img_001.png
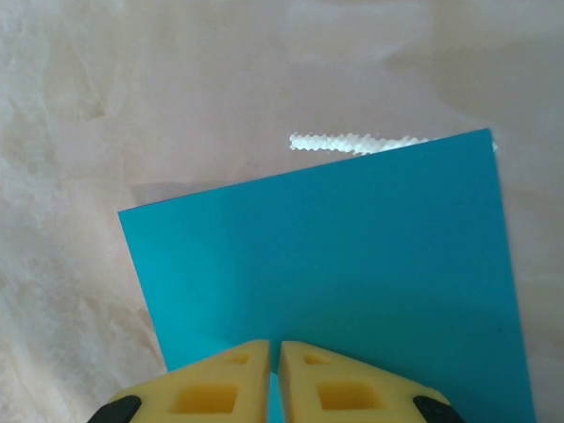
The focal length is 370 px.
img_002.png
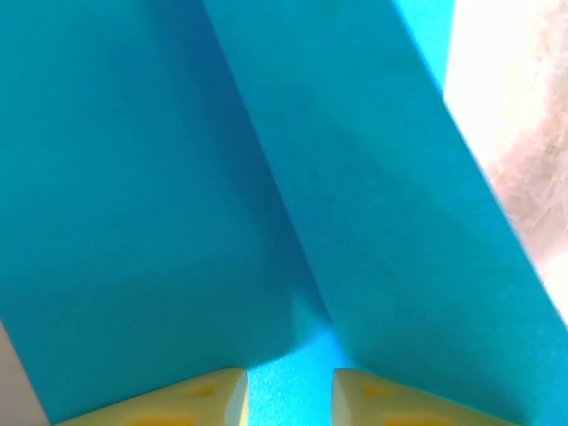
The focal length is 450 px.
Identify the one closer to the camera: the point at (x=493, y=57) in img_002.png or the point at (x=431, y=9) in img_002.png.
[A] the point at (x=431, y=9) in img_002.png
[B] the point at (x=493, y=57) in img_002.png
A
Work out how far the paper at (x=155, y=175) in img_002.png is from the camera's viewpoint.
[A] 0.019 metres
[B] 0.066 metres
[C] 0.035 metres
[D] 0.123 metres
B
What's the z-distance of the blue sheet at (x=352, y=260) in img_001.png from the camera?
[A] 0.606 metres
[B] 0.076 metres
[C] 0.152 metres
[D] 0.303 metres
B
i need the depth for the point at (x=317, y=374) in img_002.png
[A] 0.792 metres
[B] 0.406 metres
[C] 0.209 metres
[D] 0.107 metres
D
